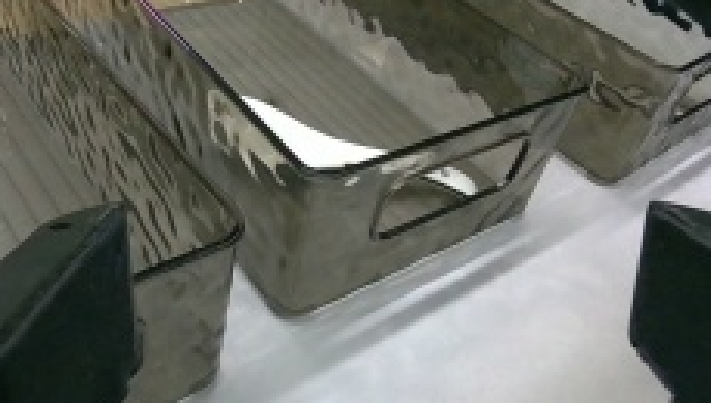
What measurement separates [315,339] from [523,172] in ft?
0.399

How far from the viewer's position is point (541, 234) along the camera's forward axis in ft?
1.101

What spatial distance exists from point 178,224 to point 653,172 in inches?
11.35

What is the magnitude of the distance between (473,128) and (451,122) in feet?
0.392

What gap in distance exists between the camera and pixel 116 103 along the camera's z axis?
0.781 feet

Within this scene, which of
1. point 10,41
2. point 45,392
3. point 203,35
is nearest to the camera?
point 45,392

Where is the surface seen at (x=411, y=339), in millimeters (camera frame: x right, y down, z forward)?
(22, 55, 270)

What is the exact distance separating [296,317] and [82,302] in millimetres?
190

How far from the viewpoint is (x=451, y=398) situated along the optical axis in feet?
0.832

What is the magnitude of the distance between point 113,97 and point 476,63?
184 mm

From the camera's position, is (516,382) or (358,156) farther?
(358,156)

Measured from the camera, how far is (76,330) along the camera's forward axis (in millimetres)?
78

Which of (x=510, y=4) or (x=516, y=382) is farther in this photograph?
(x=510, y=4)

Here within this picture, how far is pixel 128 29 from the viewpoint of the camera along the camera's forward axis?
0.298 meters

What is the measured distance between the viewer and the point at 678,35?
457mm

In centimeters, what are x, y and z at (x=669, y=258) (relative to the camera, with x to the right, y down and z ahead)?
(4.1, 0.7, 8.9)

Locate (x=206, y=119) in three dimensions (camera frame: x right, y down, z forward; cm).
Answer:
(-5.8, -3.2, 26.2)

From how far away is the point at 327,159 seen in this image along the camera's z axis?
34.1 centimetres

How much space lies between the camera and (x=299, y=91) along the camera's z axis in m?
0.385

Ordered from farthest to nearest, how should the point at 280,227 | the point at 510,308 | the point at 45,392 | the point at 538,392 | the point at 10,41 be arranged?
the point at 10,41 → the point at 510,308 → the point at 538,392 → the point at 280,227 → the point at 45,392

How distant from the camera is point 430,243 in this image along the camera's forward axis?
0.295 meters

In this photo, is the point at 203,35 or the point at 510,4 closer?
the point at 510,4
